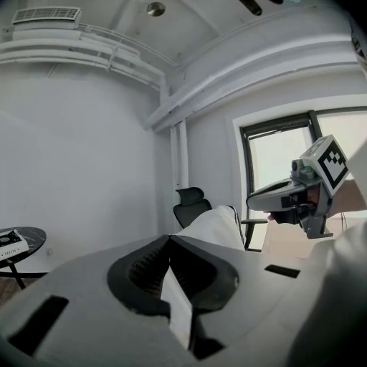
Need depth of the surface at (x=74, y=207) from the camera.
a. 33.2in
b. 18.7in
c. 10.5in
a
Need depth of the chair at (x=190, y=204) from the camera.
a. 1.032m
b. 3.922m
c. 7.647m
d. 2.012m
a
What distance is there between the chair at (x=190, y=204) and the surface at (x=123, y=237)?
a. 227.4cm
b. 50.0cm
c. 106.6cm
c
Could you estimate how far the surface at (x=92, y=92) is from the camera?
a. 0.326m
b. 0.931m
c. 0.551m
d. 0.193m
b
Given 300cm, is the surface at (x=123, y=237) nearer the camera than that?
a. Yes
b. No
a
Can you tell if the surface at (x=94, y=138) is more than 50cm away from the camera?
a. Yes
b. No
a
